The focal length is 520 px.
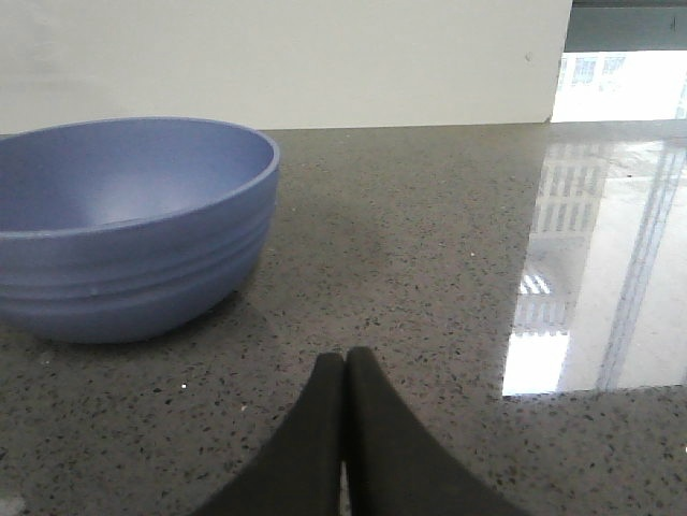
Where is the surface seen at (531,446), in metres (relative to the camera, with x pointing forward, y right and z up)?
(0.186, 0.065, -0.070)

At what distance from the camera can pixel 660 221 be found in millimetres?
356

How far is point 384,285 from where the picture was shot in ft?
0.917

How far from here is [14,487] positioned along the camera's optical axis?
16.9cm

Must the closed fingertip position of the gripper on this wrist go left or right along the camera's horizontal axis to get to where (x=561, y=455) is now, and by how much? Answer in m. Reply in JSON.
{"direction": "right", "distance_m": 0.073}

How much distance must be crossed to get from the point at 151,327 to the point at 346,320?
0.087 meters

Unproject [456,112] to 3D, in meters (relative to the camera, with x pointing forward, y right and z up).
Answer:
(0.584, 0.121, 0.149)

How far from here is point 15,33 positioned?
49.6 cm

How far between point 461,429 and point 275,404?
0.229ft

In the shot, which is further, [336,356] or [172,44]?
[172,44]

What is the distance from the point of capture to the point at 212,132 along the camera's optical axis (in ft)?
0.957

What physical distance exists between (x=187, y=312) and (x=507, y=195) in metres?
0.265

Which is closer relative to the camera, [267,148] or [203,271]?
[203,271]

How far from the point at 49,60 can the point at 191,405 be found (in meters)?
0.452

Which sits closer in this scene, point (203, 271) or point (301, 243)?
point (203, 271)

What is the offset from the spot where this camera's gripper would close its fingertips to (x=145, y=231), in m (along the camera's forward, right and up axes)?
(0.059, -0.068, 0.037)

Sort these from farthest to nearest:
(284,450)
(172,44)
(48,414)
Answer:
(172,44), (48,414), (284,450)

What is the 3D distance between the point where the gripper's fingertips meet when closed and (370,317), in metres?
0.137

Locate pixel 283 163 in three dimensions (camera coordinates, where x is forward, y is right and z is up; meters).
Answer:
(0.447, -0.054, 0.071)

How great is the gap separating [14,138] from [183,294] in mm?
136

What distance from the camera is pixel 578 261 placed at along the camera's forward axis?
30.4 centimetres

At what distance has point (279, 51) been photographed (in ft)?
1.742

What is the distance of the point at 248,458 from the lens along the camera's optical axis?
180 mm

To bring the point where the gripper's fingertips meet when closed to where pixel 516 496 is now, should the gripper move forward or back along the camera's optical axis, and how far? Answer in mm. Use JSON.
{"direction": "forward", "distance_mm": 51}

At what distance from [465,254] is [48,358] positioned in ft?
0.720

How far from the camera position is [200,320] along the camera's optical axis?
0.250 meters

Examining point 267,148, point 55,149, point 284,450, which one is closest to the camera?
point 284,450
